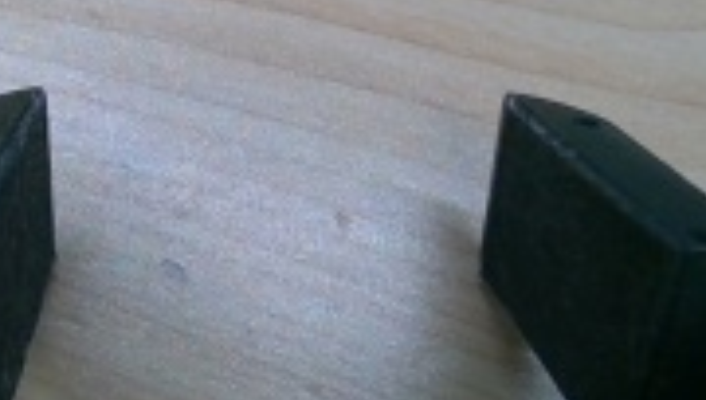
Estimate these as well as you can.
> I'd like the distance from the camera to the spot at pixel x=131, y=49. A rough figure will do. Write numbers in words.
twelve centimetres
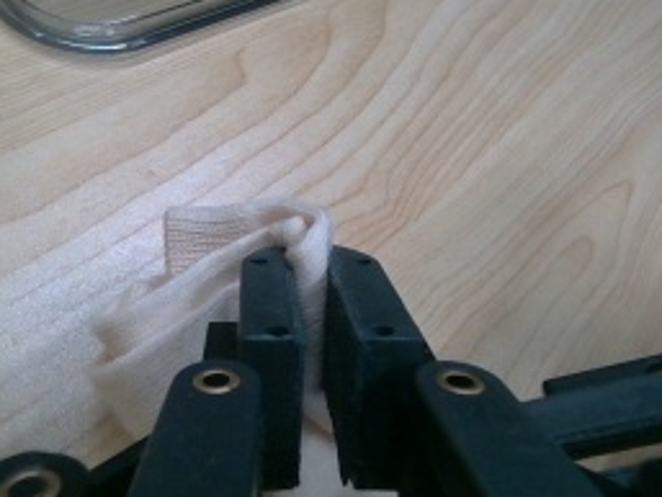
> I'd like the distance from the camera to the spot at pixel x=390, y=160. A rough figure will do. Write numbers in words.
nineteen centimetres
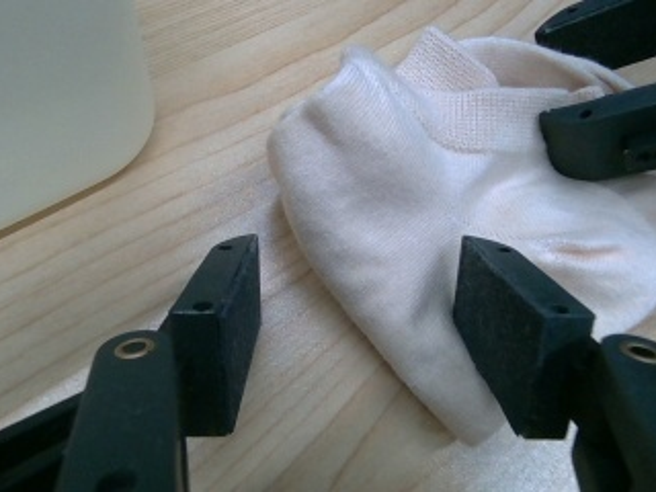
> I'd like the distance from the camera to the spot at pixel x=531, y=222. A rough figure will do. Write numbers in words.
eleven centimetres
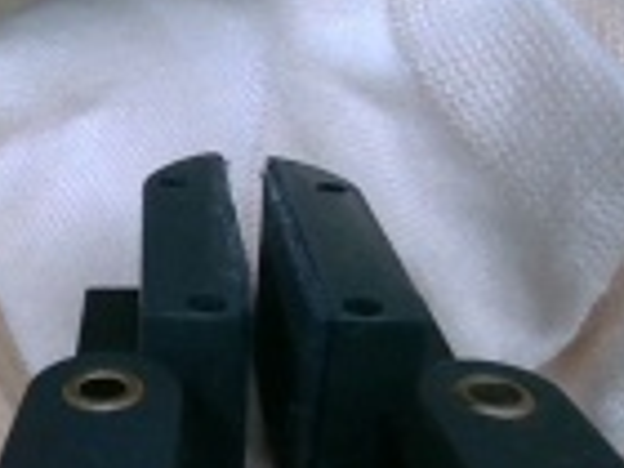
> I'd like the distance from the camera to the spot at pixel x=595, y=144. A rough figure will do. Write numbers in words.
nine centimetres
